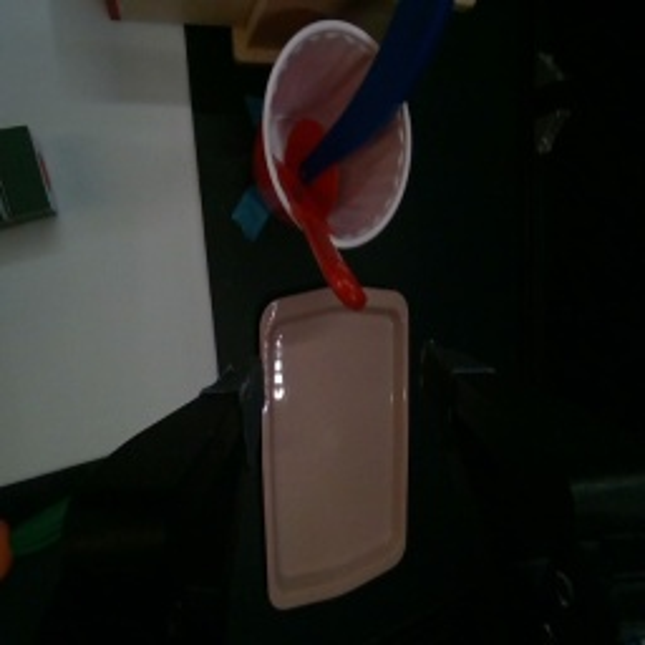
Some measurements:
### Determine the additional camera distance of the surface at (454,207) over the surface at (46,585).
That's about 0.127 m.

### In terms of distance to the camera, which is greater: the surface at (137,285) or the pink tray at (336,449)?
Probably the pink tray at (336,449).

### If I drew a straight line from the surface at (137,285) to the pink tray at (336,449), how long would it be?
0.210 m

